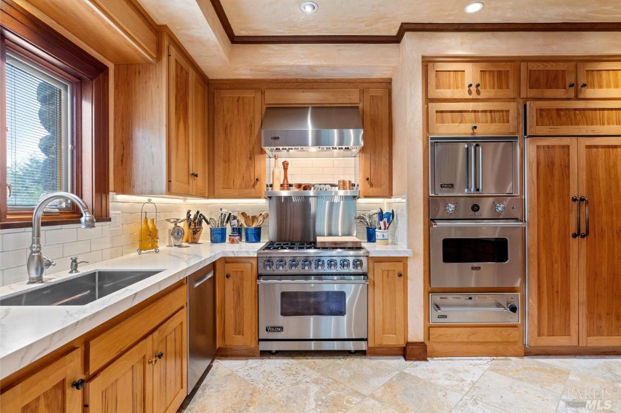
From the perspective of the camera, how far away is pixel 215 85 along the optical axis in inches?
112

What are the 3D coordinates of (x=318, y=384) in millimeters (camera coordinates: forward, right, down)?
(2078, 51, 1216)

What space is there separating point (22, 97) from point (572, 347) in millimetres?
3988

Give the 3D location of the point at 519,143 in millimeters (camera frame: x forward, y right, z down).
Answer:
(2387, 1642, -495)

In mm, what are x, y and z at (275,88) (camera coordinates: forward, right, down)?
(2844, -326, -1103)

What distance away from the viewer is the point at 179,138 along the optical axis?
2248mm

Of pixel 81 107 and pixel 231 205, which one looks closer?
pixel 81 107

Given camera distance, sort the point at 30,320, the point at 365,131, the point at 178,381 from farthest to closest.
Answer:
1. the point at 365,131
2. the point at 178,381
3. the point at 30,320

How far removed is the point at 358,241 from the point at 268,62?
5.53ft

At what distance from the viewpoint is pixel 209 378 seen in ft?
7.07

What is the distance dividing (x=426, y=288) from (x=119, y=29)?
8.76 ft

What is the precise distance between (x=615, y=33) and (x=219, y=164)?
342 cm

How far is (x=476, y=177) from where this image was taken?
2.38 metres

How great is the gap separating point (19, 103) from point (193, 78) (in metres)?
1.22

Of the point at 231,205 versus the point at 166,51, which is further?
the point at 231,205

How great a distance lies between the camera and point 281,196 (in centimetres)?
289

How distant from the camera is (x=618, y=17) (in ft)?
7.53

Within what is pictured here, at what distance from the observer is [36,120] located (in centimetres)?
160

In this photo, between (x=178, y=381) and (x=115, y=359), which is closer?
(x=115, y=359)

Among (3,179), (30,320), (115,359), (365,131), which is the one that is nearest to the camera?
(30,320)

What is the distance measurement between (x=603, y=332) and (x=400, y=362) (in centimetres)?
162

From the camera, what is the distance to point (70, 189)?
1811 mm

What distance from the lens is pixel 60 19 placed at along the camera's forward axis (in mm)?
1573
